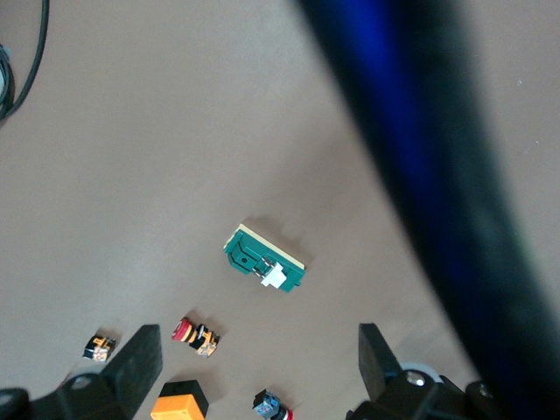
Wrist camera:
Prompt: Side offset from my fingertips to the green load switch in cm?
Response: left 2.9

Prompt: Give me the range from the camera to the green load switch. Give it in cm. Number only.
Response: 46.8

